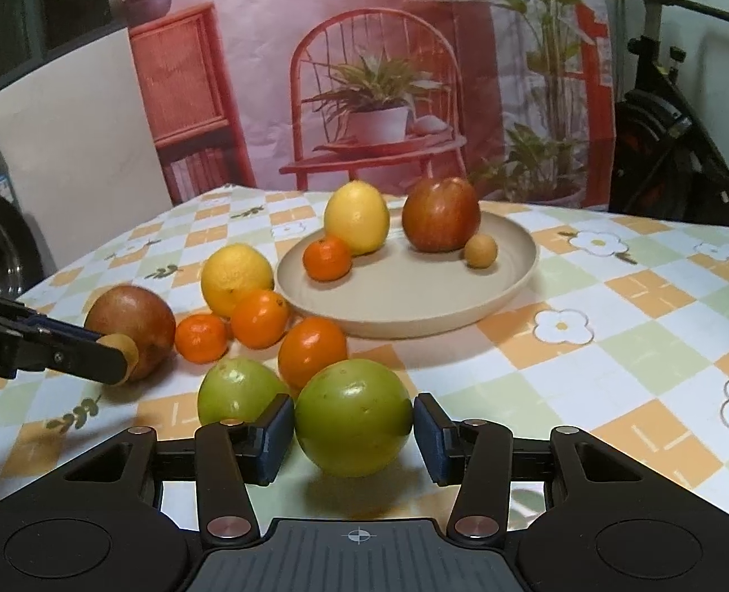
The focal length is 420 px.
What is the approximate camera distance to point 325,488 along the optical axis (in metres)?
0.17

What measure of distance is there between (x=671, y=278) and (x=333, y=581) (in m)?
0.34

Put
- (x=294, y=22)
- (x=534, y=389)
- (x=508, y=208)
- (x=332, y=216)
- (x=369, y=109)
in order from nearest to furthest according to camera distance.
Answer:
(x=534, y=389)
(x=332, y=216)
(x=508, y=208)
(x=294, y=22)
(x=369, y=109)

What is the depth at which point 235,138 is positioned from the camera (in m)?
0.89

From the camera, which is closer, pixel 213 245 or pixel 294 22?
pixel 213 245

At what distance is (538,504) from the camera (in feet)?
0.47

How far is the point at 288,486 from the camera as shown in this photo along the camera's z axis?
0.573ft

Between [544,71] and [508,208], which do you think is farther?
[544,71]

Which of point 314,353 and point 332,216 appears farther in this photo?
point 332,216

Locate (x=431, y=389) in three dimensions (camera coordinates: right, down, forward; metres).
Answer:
(0.035, 0.049, 0.218)

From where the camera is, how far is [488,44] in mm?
883

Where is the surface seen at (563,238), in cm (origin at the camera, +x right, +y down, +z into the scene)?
(18.3, -5.4, 35.6)

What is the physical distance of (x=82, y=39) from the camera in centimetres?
94.0

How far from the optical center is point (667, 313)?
23.4 centimetres

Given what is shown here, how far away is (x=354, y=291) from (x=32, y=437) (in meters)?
0.27

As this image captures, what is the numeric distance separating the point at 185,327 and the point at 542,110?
3.525ft

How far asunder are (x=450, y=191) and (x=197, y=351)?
223 mm

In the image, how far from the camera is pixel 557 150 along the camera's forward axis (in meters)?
1.04

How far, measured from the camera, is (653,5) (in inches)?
29.80

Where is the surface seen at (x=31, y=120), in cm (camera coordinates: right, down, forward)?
(-107.2, -57.9, 95.6)

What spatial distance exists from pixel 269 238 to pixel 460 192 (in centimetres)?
22.2

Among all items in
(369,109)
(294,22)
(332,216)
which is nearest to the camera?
(332,216)

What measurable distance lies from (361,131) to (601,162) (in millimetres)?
731
